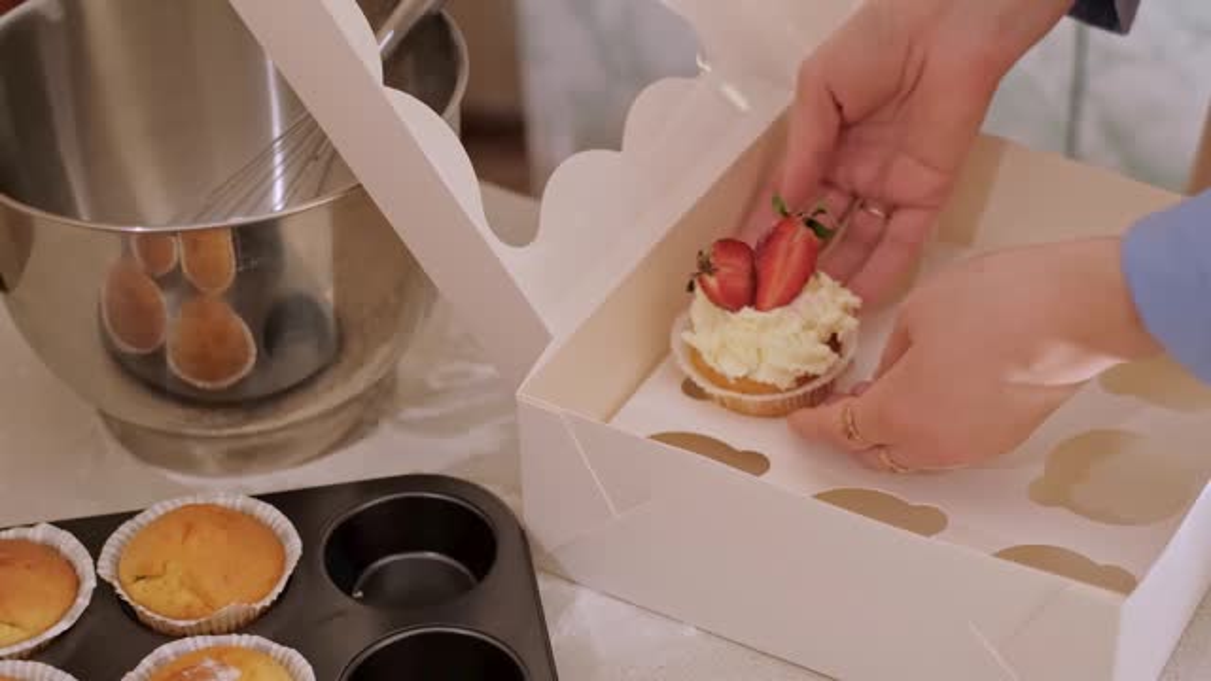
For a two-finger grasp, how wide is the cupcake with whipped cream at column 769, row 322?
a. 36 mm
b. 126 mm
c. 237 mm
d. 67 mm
d

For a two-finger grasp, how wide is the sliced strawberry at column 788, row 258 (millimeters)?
24 mm

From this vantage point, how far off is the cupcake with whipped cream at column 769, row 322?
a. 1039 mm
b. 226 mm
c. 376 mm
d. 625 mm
a

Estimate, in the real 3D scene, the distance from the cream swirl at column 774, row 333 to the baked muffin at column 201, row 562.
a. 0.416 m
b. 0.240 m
b

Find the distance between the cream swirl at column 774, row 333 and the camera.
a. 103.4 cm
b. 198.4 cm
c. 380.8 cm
a

